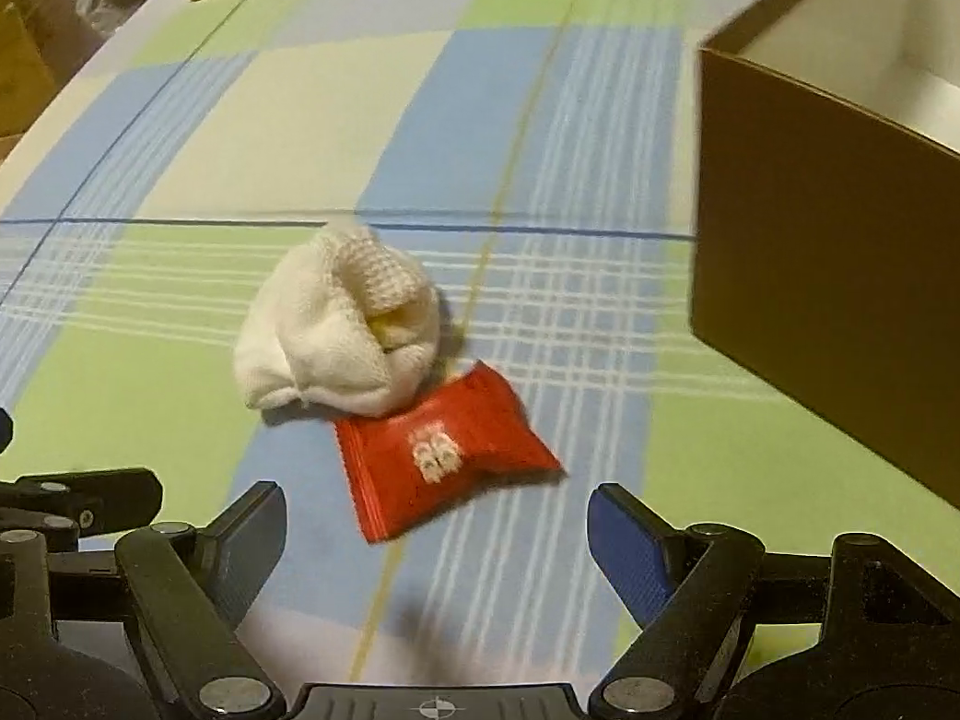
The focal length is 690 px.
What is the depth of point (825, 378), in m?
0.20
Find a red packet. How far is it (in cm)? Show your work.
Location: (419, 460)
Endpoints: (350, 483), (523, 415)
Apparent span = √((523 − 350)² + (483 − 415)²) = 186 px
Actual span ≈ 6.3 cm
Distance from the camera = focal length × actual span / apparent span = 690 × 6.3 / 186 = 23.4 cm
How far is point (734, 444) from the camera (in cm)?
21.4
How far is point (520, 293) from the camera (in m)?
0.28
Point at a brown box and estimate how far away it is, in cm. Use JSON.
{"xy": [870, 269], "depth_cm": 15.3}
